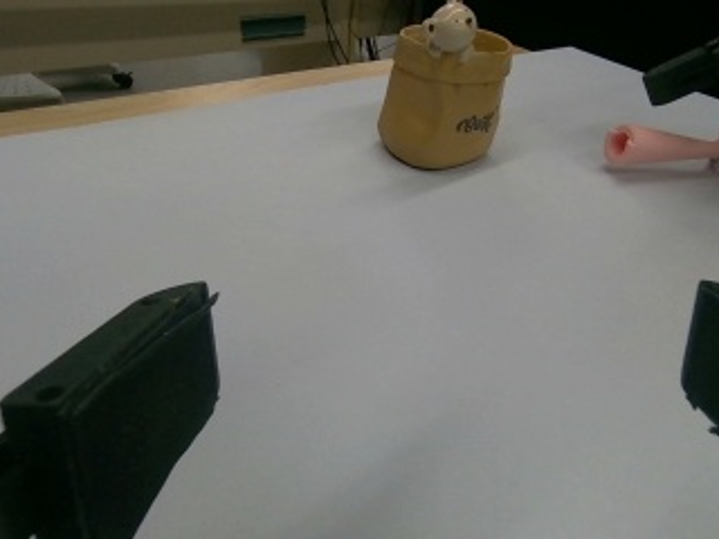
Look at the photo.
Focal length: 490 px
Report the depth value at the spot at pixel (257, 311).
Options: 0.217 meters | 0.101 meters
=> 0.217 meters
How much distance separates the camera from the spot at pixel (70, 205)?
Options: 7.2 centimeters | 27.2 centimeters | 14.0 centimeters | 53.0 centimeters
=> 27.2 centimeters
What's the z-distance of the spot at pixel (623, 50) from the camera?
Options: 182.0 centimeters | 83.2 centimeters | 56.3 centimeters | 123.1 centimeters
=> 123.1 centimeters
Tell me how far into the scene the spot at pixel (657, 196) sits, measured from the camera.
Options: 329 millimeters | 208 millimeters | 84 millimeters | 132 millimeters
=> 329 millimeters
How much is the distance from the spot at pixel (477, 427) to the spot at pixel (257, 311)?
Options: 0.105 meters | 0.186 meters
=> 0.105 meters
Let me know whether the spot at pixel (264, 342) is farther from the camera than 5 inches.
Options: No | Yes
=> Yes
